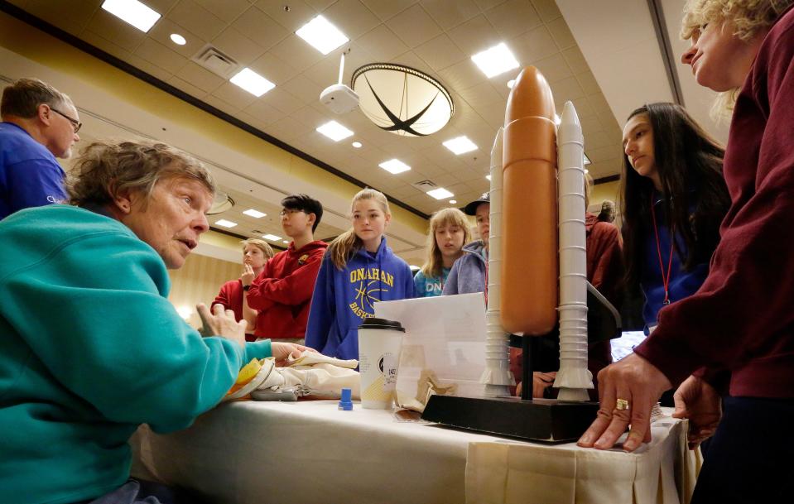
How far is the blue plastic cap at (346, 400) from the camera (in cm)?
79.1
